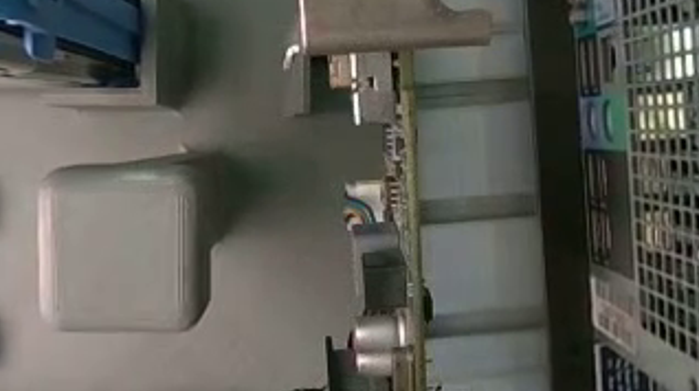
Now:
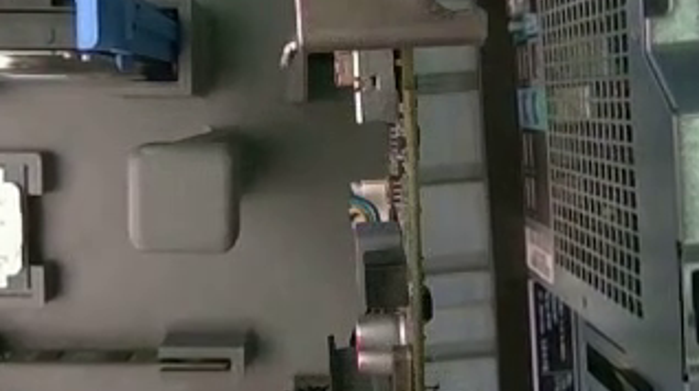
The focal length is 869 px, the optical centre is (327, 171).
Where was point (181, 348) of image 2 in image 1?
out of view
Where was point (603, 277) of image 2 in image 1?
out of view
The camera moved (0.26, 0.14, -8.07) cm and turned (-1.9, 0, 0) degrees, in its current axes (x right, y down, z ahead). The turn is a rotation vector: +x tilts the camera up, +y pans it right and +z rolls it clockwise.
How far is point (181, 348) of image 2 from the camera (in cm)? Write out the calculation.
In image 1: out of view, so can't triangulate
Depth ≈ 35.3 cm
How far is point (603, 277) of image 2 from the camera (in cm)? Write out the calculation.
In image 1: out of view, so can't triangulate
Depth ≈ 27.3 cm
